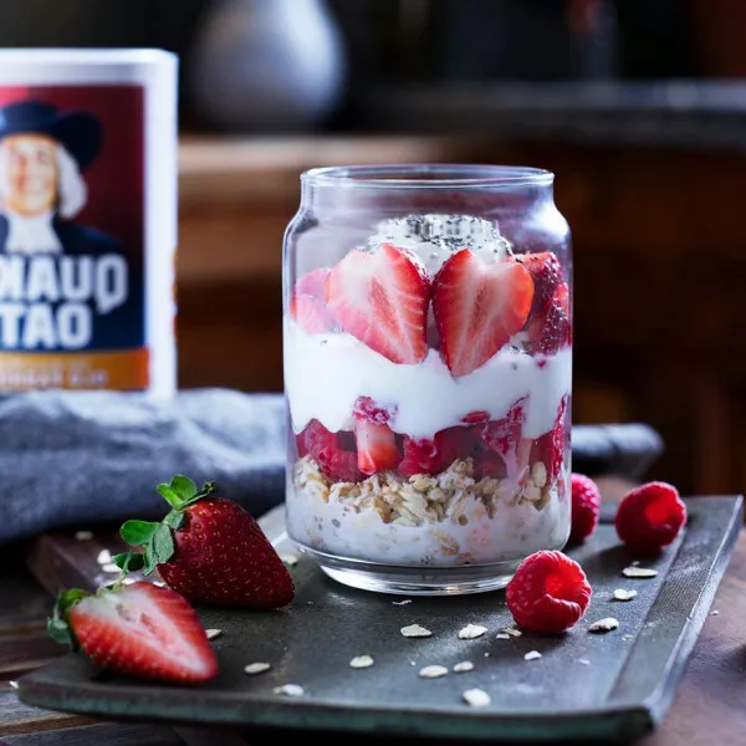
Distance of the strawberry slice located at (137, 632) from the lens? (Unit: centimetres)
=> 52.2
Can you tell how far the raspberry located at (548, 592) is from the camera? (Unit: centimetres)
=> 56.4
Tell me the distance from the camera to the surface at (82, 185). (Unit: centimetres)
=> 71.5
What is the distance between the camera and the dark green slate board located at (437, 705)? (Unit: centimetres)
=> 50.3
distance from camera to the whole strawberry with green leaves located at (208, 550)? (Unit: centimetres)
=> 57.0
